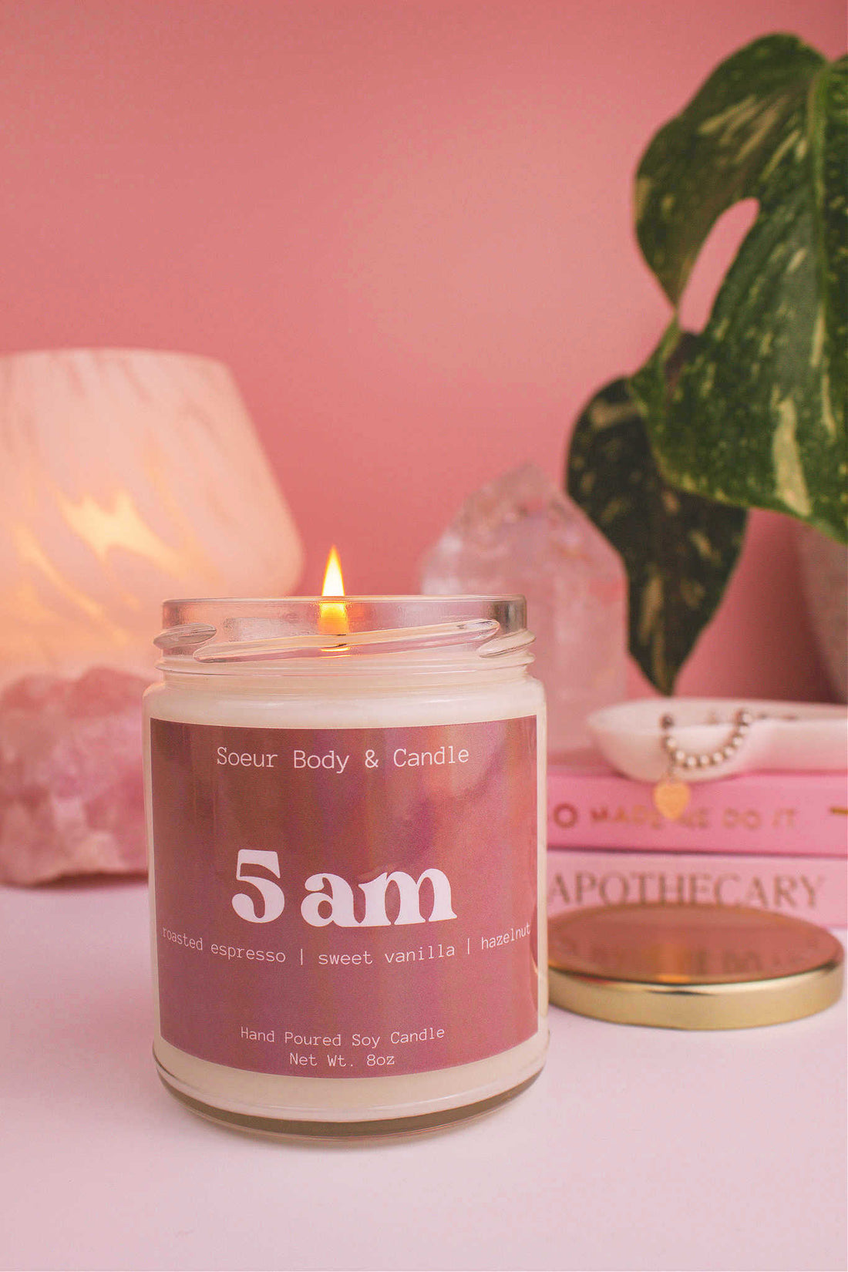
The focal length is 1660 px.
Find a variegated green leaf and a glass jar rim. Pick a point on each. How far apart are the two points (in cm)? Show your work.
Variegated green leaf: pixel (652, 530), depth ≈ 56.4 cm
Glass jar rim: pixel (340, 627), depth ≈ 28.7 cm
Gap in the image plane ≈ 9.8 cm
Depth gap = 56.4 - 28.7 = 27.7 cm
Distance = √(gap in the image plane² + depth gap²) = √(9.8² + 27.7²) = 29.4 cm
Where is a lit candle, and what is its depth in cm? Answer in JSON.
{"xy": [348, 860], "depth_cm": 28.2}
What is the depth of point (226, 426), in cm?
51.5
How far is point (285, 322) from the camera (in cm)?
59.8
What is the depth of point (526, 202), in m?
0.601
